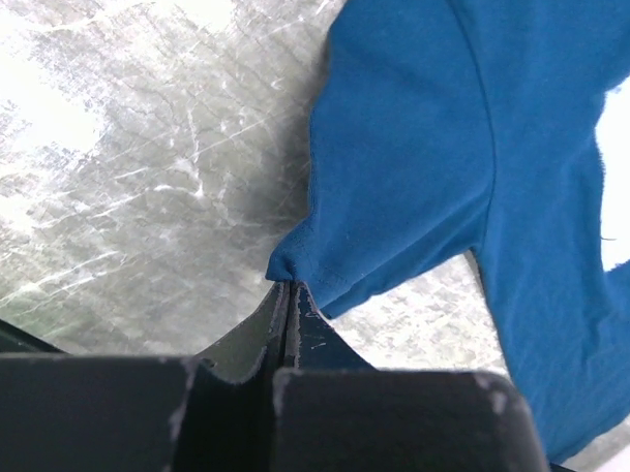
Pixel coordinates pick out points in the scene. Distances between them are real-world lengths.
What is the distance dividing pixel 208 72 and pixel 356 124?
84 mm

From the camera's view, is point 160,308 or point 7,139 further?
point 160,308

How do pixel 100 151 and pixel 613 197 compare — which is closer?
pixel 100 151

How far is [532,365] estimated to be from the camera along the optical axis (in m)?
0.386

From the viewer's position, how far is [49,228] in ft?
0.642

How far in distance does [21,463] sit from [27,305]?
0.219 m

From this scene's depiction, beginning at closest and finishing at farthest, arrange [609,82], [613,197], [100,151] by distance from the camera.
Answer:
[100,151], [609,82], [613,197]

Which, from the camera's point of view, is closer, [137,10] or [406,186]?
[137,10]

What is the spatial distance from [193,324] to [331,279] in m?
0.089

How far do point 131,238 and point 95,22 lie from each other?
0.332ft

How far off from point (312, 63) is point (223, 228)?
100 mm

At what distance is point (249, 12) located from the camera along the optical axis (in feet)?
0.625

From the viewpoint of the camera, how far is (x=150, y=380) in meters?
0.032

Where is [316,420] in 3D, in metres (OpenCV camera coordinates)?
(0.000, 0.014, 0.031)

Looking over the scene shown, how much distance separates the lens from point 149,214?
0.688 feet

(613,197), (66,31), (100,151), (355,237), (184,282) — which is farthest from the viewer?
(613,197)

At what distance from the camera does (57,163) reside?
0.611 ft

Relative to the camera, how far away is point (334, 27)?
0.675 feet

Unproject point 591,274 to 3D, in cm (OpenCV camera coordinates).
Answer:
(24.5, 3.4, 35.8)

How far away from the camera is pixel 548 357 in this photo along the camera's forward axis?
392 millimetres

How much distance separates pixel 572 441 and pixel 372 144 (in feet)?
1.571

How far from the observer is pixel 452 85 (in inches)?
9.48

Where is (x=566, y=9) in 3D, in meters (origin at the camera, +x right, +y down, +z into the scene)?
(0.154, -0.139, 0.250)
